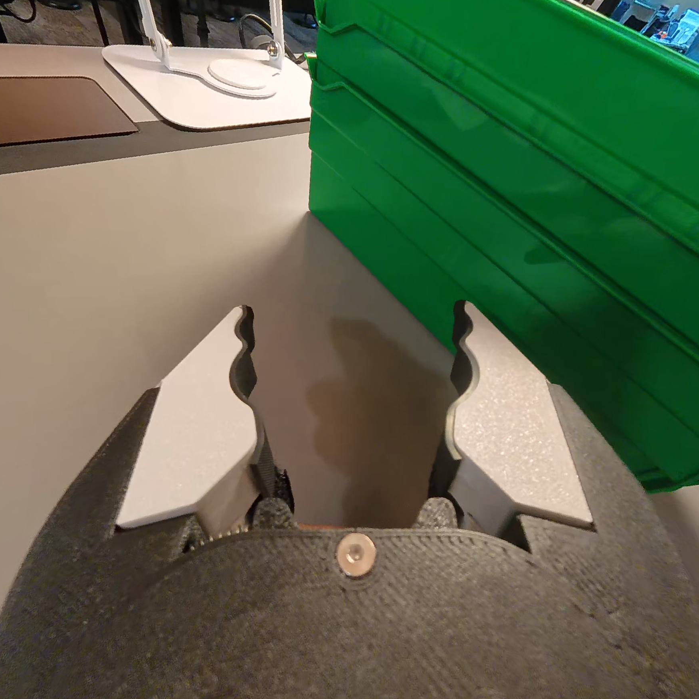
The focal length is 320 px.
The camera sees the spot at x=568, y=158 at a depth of 120 mm.
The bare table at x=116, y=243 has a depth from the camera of 202 mm.
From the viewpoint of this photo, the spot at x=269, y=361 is 186 mm away.
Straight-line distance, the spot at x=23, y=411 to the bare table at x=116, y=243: 110 mm.
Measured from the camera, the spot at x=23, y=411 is 144 mm away.
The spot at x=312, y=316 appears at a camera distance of 211 mm.
